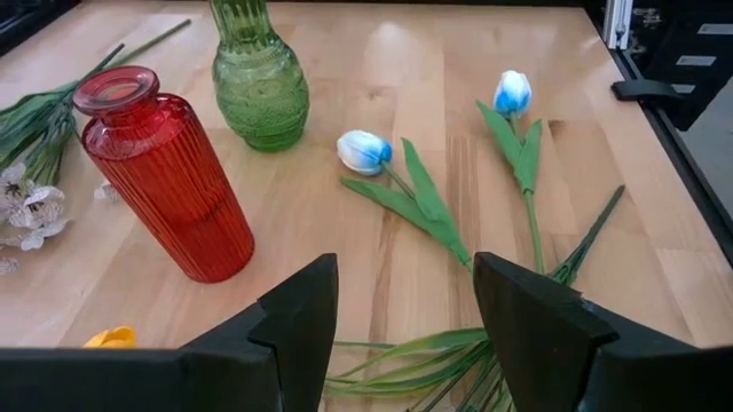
which direction does the thin stem near (385,165) need to be dragged to reach the green stem near (528,193), right or left?
Answer:
right
is the robot's hand on the left or right of the green vase near (260,86) in this shot?
Answer:
right
Must the leaf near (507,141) travel right to line up horizontally with the gripper, which stays where it is? Reply YES or NO.
Answer:
NO
In terms of the image's left and right, which way does the red vase near (146,143) go to reach the thin stem near (385,165)?
Answer:
right
Using the green vase near (260,86) as the baseline, is the red vase near (146,143) closer to the camera or farther from it?
Answer:
closer
relative to the camera, is the green stem near (528,193) farther or closer than the red vase near (146,143)?
Answer:
farther
